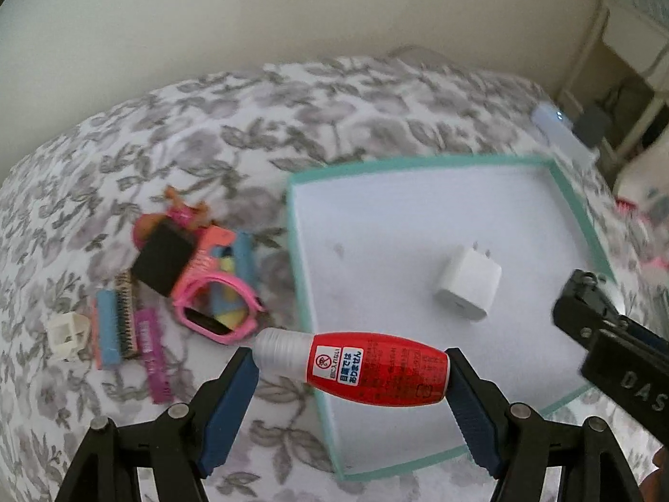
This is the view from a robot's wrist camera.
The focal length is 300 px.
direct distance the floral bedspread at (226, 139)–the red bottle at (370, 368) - 300 mm
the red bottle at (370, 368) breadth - 25 mm
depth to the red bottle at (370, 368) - 99 mm
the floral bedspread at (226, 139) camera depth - 287 mm
